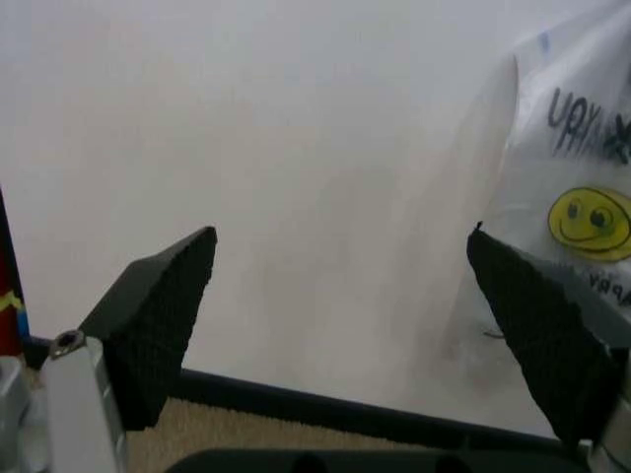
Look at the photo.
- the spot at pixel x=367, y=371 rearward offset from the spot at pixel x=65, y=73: 137 mm
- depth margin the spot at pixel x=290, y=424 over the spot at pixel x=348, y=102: 159 mm
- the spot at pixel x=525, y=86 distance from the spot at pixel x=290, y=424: 501 mm
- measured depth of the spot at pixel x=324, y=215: 443 mm
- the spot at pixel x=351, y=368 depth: 527 mm
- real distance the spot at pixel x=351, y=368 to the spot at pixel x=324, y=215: 208 mm
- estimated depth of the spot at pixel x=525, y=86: 338 mm
